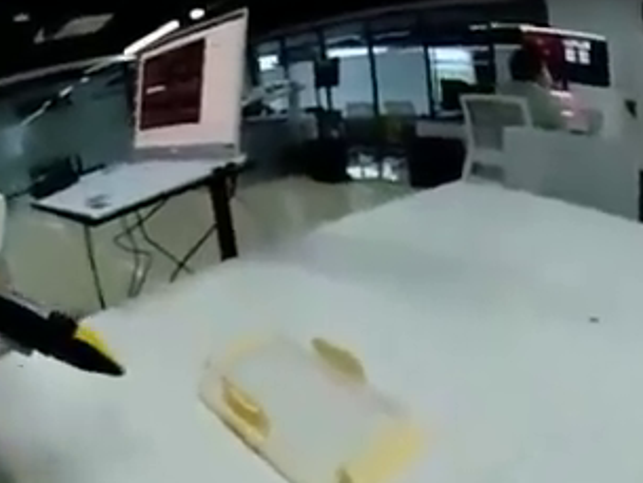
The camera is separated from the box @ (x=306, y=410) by 33.5 centimetres.
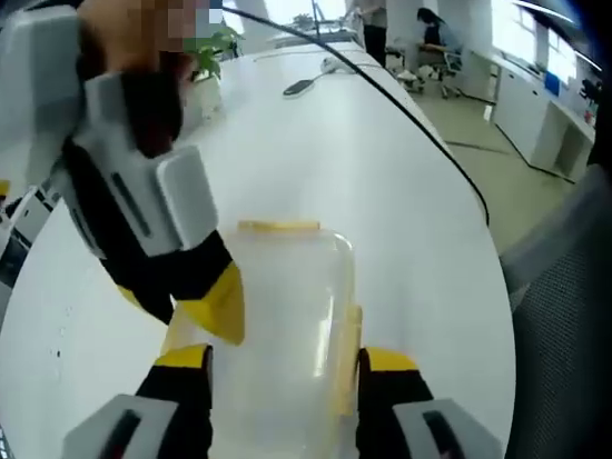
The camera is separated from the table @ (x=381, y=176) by 29.3 centimetres.
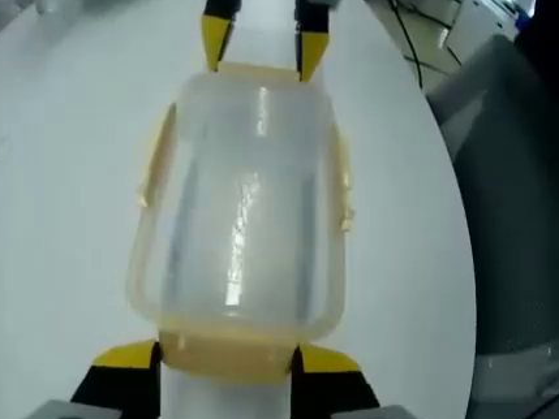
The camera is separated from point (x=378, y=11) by 249.8 centimetres.
